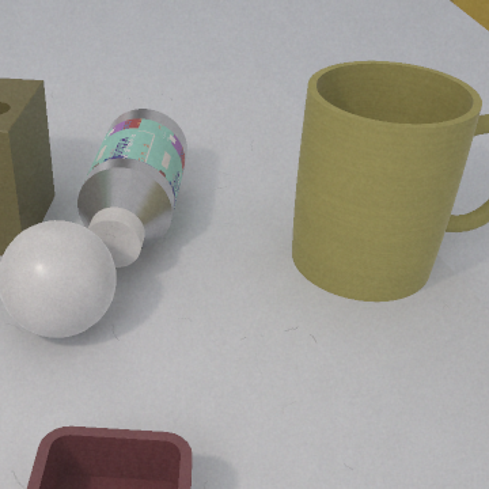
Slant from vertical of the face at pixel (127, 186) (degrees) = 56
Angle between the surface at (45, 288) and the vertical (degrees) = 28
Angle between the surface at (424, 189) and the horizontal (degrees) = 89
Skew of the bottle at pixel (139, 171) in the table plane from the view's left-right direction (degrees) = 87
